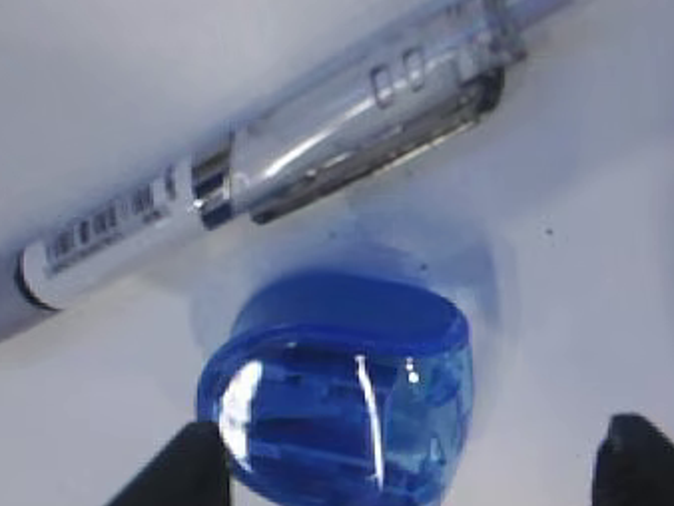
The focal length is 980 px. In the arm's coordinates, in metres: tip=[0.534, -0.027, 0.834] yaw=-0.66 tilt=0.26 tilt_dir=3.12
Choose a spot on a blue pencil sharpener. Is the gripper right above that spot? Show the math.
Blue pencil sharpener: at (336, 393)
Going straight down, the gripper lands at: (434, 331)
Error right in the image ≈ -0.014 m
Error up in the image ≈ -0.010 m
Image right, in the arm's axes = (cos(yaw), sin(yaw)) = (cos(-0.66), sin(-0.66)) = (0.790, -0.613)
Image up, in the arm's axes = (-sin(yaw), cos(yaw)) = (0.613, 0.790)
Move = error right × image right + error up × image up = -0.014 × (0.790, -0.613) + (-0.010) × (0.613, 0.790) = (-0.017, 0.001) m
New position = tip + move = (0.534, -0.027) + (-0.017, 0.001) = (0.517, -0.026) m
Distance to move = √((-0.017)² + 0.001²) = 0.017 m
Lined up (within 0.02 m)? 0.017 < 0.02, so yes
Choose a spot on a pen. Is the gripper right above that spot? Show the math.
Pen: at (429, 78)
Going straight down, the gripper lands at: (434, 331)
Error right in the image ≈ -0.003 m
Error up in the image ≈ 0.035 m
Image right, in the arm's axes = (cos(yaw), sin(yaw)) = (cos(-0.66), sin(-0.66)) = (0.790, -0.613)
Image up, in the arm's axes = (-sin(yaw), cos(yaw)) = (0.613, 0.790)
Move = error right × image right + error up × image up = -0.003 × (0.790, -0.613) + 0.035 × (0.613, 0.790) = (0.019, 0.029) m
New position = tip + move = (0.534, -0.027) + (0.019, 0.029) = (0.553, 0.002) m
Distance to move = √(0.019² + 0.029²) = 0.035 m
Lined up (within 0.02 m)? 0.035 ≥ 0.02, so no
